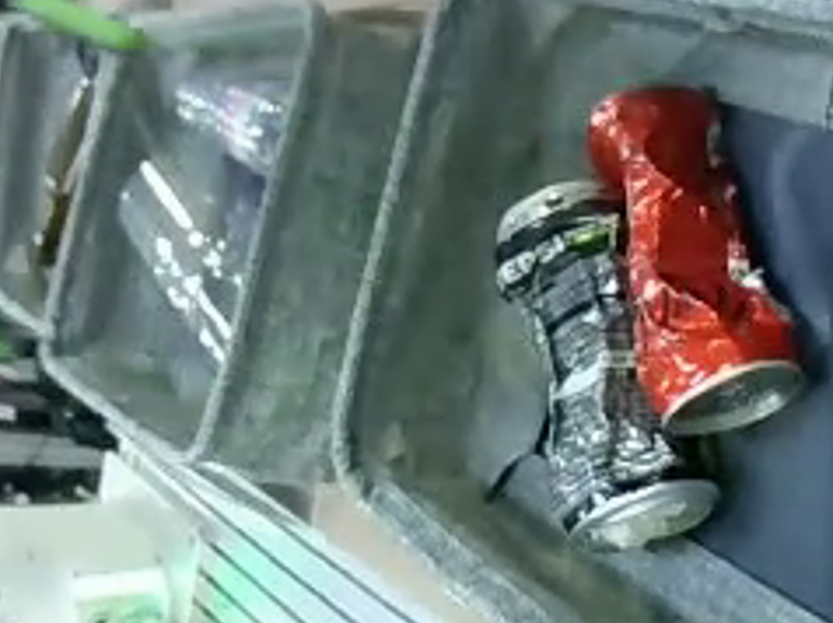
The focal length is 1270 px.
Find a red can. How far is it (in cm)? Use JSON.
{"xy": [691, 253], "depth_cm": 44.2}
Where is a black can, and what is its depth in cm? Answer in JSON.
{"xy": [589, 369], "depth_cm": 47.3}
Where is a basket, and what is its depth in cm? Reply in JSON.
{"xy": [481, 208], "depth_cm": 53.1}
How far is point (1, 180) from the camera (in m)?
1.022
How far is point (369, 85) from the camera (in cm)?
55.6
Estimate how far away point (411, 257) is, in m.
0.514
